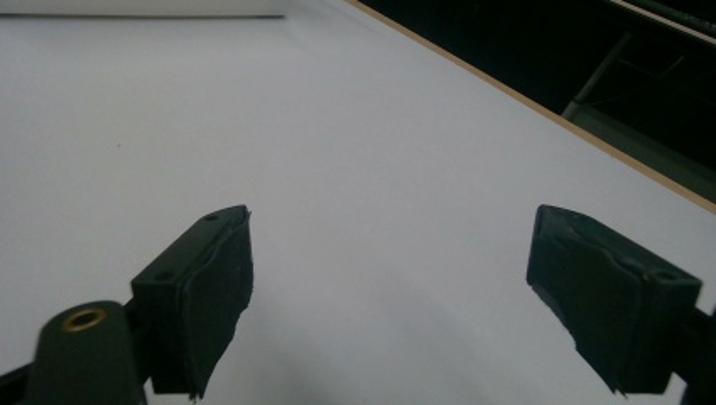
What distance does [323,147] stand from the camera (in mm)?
242

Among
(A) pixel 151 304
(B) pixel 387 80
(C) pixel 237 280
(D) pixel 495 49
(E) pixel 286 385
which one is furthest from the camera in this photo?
(D) pixel 495 49

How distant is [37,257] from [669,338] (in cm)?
19.0

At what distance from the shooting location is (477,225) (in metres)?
0.23

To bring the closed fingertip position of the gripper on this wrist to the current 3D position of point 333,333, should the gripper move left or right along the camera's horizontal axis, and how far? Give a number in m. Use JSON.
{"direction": "left", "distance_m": 0.018}

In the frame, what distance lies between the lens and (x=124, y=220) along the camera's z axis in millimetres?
159

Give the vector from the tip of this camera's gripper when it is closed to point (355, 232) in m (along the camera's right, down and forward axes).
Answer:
(-0.010, 0.009, 0.082)

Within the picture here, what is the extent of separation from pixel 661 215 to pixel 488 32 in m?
1.57

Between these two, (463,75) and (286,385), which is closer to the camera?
(286,385)

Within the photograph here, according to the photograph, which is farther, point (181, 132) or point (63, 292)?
point (181, 132)

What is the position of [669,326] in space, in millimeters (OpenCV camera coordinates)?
(55, 22, 65)

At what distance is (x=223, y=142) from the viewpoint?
0.709ft

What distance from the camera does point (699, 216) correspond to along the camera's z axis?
33.3 centimetres

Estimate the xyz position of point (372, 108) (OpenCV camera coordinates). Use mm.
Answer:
(12, -77, 302)

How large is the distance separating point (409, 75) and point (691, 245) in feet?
0.94

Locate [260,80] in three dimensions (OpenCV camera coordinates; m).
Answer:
(-0.074, -0.095, 0.283)

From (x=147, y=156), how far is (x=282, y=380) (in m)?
0.14

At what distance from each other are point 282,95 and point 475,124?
0.586 feet

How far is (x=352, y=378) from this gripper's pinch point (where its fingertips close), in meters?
0.07

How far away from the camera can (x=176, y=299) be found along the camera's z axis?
0.06 m

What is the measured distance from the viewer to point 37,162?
0.17 m

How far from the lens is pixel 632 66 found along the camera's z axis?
1.42 metres

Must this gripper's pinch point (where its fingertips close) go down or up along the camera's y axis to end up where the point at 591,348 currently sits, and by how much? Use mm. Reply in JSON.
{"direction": "down", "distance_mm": 24}

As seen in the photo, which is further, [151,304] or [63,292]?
[63,292]

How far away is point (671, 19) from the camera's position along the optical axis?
1.12 m

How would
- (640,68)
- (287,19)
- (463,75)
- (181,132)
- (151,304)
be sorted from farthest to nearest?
(640,68) → (463,75) → (287,19) → (181,132) → (151,304)

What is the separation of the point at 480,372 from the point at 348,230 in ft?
0.29
